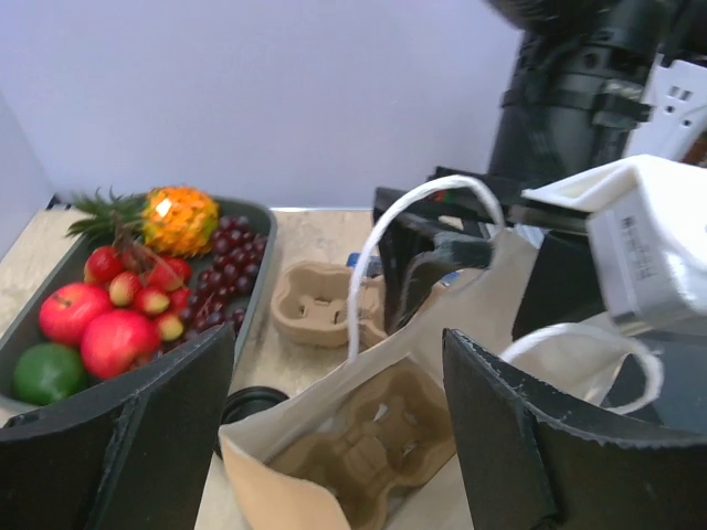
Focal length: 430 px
Which is nearer in depth, the spot at x=417, y=327 or the spot at x=525, y=168?
spot at x=525, y=168
Give me the depth of the spot at x=571, y=201. Measure in centimetres. Leave out the unit.
13.9
Ranking the spot at x=306, y=128 and the spot at x=214, y=38 by distance from the camera, which comes out farther?
spot at x=306, y=128
How far from the camera would you say the spot at x=127, y=130 is (centimetres)? Leave out the unit.
67.6
The spot at x=82, y=382 is less than 70 centimetres from camera, true? Write 1 for yes and 0 for no.
1
Calculate the distance from the spot at x=571, y=201 to the spot at x=417, y=327. Measure in centimetres. Leave out the unit.
29.2
how far apart the spot at x=127, y=130 and the spot at x=525, y=168
Measure in centimetres. Leave out the unit.
68.3
